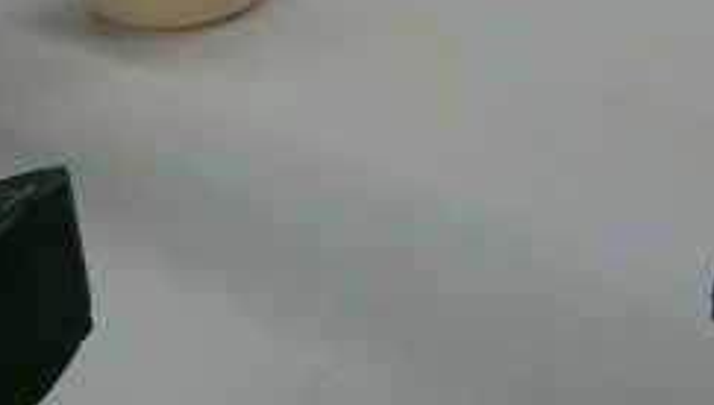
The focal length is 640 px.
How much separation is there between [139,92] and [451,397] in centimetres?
19.8

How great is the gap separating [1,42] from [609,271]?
1.018ft

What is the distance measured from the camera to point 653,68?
0.28 m

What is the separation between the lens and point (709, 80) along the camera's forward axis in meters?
0.27

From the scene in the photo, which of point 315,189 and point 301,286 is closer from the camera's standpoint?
point 301,286

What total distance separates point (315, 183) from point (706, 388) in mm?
132

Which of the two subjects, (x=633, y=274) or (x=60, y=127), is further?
(x=60, y=127)

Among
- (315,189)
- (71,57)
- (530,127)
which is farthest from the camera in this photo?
(71,57)

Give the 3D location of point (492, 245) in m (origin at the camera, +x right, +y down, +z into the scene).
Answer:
(0.042, 0.013, 0.197)

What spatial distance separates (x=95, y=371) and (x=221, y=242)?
5.5cm

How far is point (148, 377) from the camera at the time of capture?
0.534ft

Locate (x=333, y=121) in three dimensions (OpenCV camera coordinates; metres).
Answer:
(-0.009, -0.033, 0.257)

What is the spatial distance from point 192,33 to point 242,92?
72 mm

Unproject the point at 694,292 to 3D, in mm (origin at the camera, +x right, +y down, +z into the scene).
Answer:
(94, 25, 177)

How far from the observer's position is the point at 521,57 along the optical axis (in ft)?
0.97

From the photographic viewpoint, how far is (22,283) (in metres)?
0.07

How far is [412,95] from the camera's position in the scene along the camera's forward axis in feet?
0.89

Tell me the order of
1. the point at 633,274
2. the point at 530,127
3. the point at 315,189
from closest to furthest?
the point at 633,274, the point at 315,189, the point at 530,127

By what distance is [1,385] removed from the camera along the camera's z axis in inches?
2.80

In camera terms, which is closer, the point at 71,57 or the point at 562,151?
the point at 562,151

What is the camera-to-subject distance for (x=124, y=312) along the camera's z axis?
0.591 ft

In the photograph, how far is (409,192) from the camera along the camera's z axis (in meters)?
0.22

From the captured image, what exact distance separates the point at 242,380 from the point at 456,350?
0.182 feet
